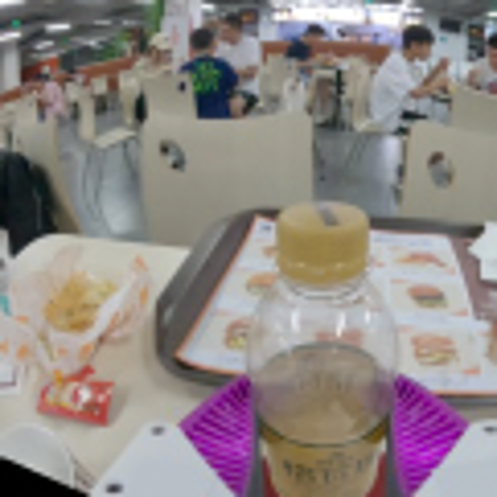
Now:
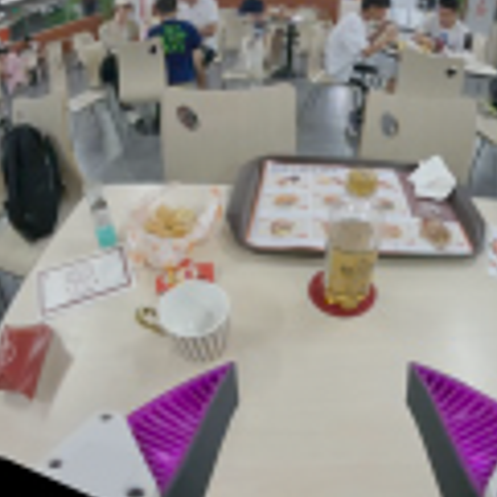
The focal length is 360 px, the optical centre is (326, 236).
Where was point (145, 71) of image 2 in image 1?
[174, 110]
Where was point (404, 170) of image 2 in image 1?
[462, 236]
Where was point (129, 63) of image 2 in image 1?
[158, 100]
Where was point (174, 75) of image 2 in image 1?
[206, 118]
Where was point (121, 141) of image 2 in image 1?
hidden
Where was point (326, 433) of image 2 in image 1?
out of view
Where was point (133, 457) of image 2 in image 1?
on the gripper
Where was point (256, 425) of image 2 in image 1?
out of view
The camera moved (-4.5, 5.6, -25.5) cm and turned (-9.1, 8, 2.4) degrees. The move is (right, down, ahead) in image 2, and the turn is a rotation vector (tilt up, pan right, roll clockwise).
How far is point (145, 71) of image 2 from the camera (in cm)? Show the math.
Match in image 1: (174, 110)
Lens distortion: too large to triangulate
Depth ≈ 180.1 cm
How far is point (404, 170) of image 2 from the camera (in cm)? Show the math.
Match in image 1: (462, 236)
Lens distortion: too large to triangulate
Depth ≈ 74.3 cm
